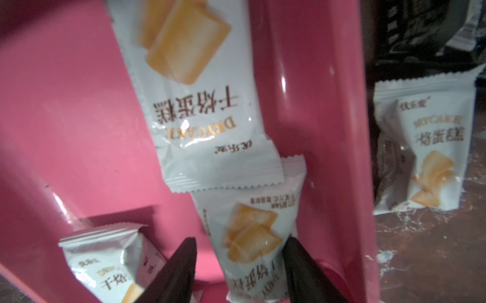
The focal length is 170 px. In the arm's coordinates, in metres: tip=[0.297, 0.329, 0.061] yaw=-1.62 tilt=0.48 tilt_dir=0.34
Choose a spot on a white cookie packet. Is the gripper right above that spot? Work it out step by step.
White cookie packet: pixel (424, 108)
Where the gripper would land: (239, 246)
Gap right in the picture: about 0.099 m
Gap up in the picture: about 0.072 m
Picture right, in the arm's axes = (cos(yaw), sin(yaw)) = (cos(-1.62), sin(-1.62)) = (-0.049, -0.999)
Picture up, in the arm's axes = (-sin(yaw), cos(yaw)) = (0.999, -0.049)
Move = gap right * picture right + gap up * picture up = 0.099 * (-0.049, -0.999) + 0.072 * (0.999, -0.049) = (0.067, -0.102) m
Goal = tip + move = (0.297, 0.329) + (0.067, -0.102) = (0.364, 0.227) m
Length of the move = sqrt(0.067^2 + (-0.102)^2) = 0.122 m
Lined up (within 0.02 m)? 0.122 >= 0.02, so no
